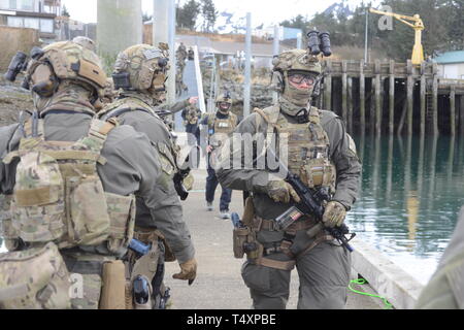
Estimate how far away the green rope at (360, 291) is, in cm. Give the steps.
Edges: (348, 285), (393, 308)
Real span ≈ 43.0 cm
Span in pixels = √((393 − 348)² + (308 − 285)²) = 51 px
Focal length ≈ 720 px
Distance = focal length × real span / span in pixels = 720 × 43.0 / 51 = 607.1 cm
